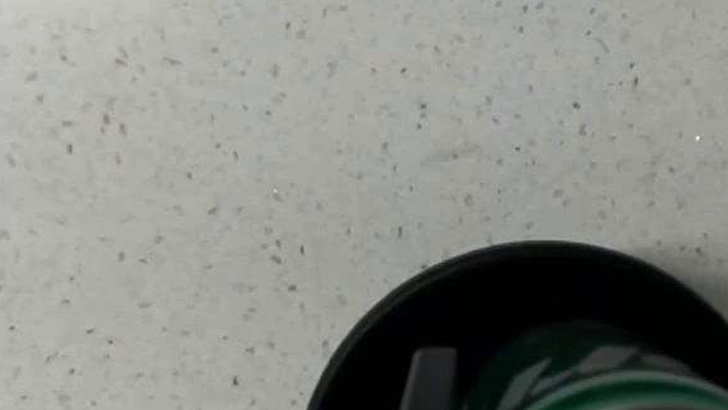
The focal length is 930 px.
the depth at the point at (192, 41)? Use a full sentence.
From the lens, the point at (192, 41) is about 28.1 cm away.

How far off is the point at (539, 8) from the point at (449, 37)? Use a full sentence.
A string stretched from the point at (449, 37) to the point at (539, 8) would measure 2.8 cm.

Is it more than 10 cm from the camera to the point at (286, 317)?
Yes

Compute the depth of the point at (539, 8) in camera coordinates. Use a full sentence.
From the lens, the point at (539, 8) is about 27.7 cm away.

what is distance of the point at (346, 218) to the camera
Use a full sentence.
The camera is separated from the point at (346, 218) by 28.1 cm.

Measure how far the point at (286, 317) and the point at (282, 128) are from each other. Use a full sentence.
The segment joining the point at (286, 317) and the point at (282, 128) has a length of 5.6 cm.

